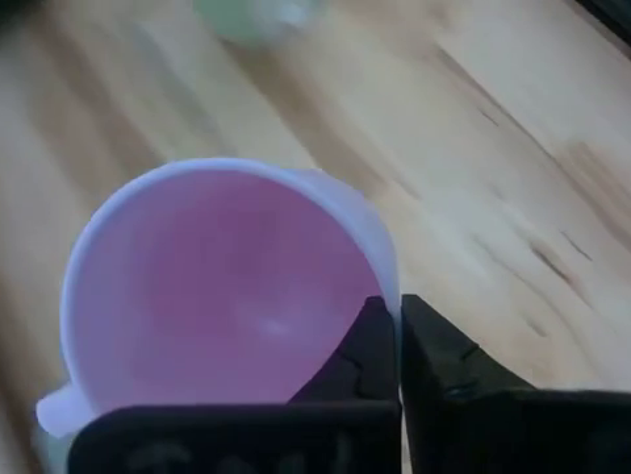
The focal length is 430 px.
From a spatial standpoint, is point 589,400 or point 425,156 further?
point 425,156

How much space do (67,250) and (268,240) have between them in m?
0.291

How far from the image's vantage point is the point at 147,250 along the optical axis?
0.127 m

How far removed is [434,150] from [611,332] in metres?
0.169

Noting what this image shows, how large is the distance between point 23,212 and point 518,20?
0.441 meters

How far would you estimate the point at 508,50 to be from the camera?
1.023 feet

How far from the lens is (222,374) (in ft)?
0.454

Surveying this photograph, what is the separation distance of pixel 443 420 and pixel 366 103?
301 millimetres

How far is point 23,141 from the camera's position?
40.5 cm

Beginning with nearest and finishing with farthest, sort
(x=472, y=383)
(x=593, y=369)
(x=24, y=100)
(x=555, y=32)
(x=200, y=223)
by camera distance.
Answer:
(x=472, y=383) → (x=200, y=223) → (x=593, y=369) → (x=555, y=32) → (x=24, y=100)

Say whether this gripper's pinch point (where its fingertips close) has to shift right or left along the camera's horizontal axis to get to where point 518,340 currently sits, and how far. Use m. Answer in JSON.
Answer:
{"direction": "right", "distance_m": 0.116}

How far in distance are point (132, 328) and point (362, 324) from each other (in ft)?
0.243

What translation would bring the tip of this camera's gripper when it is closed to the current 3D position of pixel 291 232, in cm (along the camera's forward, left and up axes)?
(4.1, 2.6, 2.1)

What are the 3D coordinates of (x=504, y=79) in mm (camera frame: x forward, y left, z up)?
(308, -141, 117)

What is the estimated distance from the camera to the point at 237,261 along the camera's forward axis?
0.487 feet

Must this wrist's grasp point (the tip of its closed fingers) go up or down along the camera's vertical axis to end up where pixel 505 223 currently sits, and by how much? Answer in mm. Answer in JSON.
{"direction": "up", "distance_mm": 29}

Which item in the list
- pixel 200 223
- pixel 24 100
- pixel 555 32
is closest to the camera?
pixel 200 223

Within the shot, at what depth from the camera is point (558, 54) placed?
0.991ft

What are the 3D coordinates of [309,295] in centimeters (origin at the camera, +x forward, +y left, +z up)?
(15.3, 0.2, -2.1)

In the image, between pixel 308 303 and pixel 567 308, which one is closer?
pixel 308 303

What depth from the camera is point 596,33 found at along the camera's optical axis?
0.298 metres

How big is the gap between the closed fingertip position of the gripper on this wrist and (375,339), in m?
0.029

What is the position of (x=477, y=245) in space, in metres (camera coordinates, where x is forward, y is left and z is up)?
(0.289, -0.113, -0.006)

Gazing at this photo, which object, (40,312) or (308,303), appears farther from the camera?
(40,312)

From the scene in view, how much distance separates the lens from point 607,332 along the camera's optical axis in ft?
0.849

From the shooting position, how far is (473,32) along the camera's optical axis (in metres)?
0.321

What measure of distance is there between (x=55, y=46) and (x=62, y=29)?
0.018 meters
